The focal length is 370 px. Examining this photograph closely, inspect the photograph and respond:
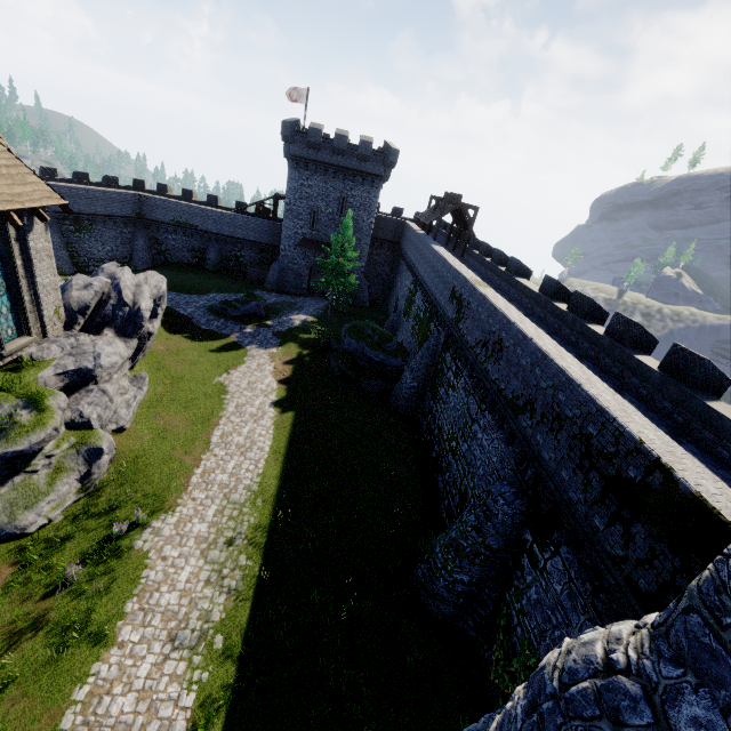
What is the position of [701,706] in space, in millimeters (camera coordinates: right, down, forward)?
(3196, 3239, 3473)

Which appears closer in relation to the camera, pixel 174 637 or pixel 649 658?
pixel 649 658

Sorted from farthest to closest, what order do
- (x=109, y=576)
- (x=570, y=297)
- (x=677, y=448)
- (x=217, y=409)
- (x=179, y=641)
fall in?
(x=217, y=409) > (x=570, y=297) > (x=109, y=576) > (x=179, y=641) > (x=677, y=448)

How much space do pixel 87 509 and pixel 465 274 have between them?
2038 centimetres

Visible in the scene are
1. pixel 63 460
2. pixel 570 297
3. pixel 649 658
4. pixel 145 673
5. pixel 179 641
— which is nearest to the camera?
pixel 649 658

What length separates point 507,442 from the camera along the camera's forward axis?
43.4 ft

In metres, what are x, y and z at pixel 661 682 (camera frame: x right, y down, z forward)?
(3.08, 3.29, 3.80)

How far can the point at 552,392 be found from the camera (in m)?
10.7

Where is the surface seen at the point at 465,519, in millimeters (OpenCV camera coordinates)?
(3615, 5556, 13219)

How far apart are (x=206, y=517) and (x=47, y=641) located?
5518mm

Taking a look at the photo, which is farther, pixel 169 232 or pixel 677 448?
pixel 169 232

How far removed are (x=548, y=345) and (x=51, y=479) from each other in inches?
736

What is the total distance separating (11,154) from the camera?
14.0 m

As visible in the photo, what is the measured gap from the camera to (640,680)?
3967mm

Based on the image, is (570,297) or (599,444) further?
(570,297)

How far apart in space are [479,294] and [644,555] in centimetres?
1247

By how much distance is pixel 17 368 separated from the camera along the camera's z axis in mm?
14852

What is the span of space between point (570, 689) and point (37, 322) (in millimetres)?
21255

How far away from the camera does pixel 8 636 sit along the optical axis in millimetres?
10477

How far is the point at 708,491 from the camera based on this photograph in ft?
21.2

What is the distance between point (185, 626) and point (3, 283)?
14.5 metres

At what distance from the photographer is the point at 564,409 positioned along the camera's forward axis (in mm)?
10078

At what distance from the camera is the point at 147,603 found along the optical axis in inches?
471
